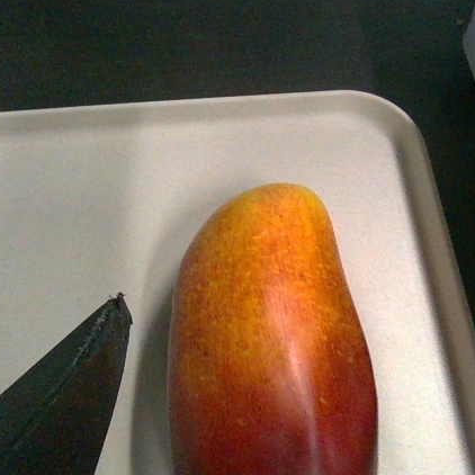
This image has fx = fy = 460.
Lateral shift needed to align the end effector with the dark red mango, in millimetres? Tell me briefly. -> Roughly 9 mm left for the dark red mango.
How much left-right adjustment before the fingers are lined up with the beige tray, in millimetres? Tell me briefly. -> 119 mm left or so.
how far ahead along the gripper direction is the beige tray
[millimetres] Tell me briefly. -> 91 mm forward.
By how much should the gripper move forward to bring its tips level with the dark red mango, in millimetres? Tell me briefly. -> 6 mm ahead.
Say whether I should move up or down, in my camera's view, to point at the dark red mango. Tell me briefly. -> It has to go down to point at the dark red mango.
